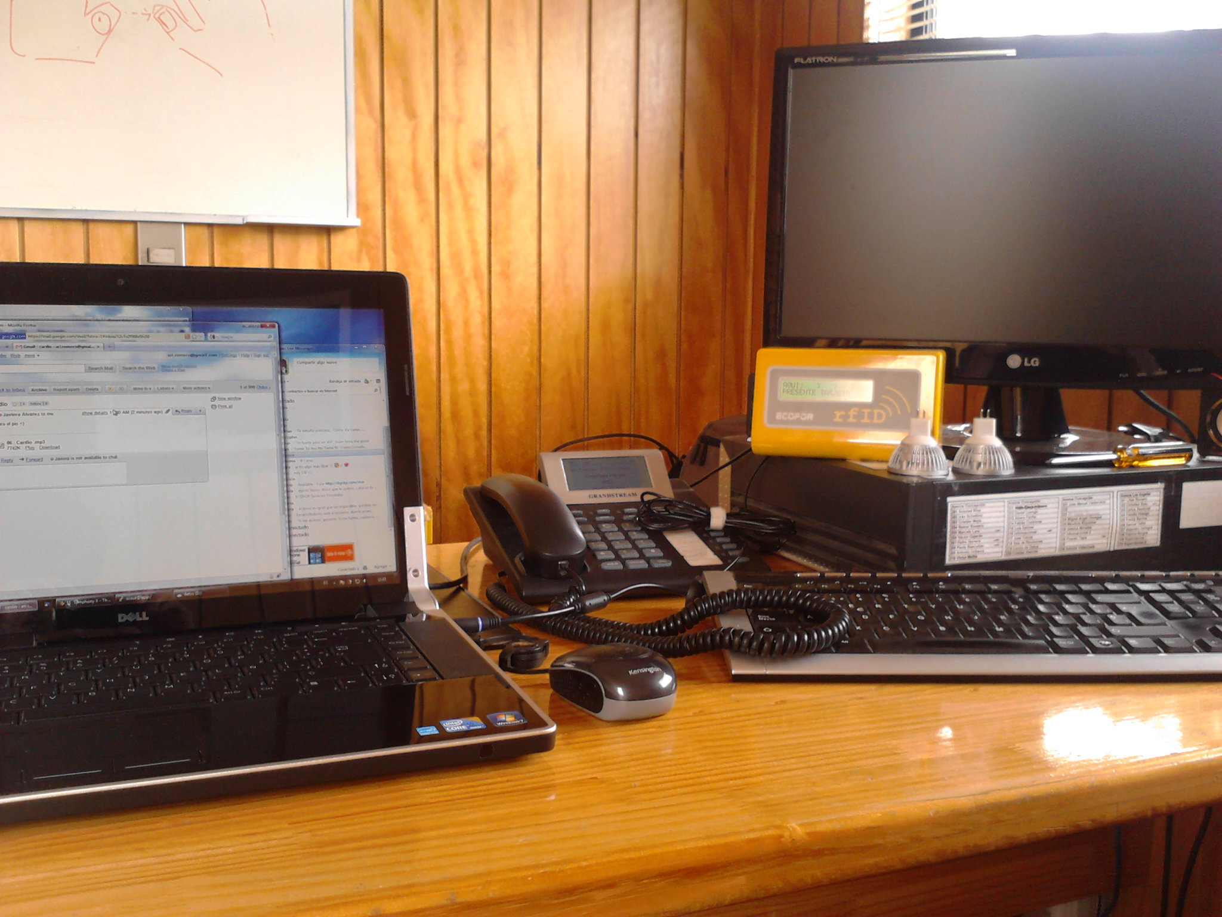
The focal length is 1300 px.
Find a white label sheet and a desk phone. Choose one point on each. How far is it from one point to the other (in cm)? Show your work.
White label sheet: at (1051, 523), depth ≈ 100.3 cm
Desk phone: at (595, 527), depth ≈ 108.2 cm
Gap across the image ≈ 35.3 cm
Depth gap = 108.2 − 100.3 = 7.9 cm
Distance = √(gap across the image² + depth gap²) = √(35.3² + 7.9²) = 36.2 cm
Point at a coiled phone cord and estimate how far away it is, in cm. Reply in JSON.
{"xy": [691, 617], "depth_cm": 89.0}
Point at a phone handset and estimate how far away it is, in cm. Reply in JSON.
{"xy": [527, 526], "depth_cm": 99.5}
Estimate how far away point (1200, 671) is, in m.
0.804
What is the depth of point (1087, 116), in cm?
107.2
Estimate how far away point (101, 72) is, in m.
1.520
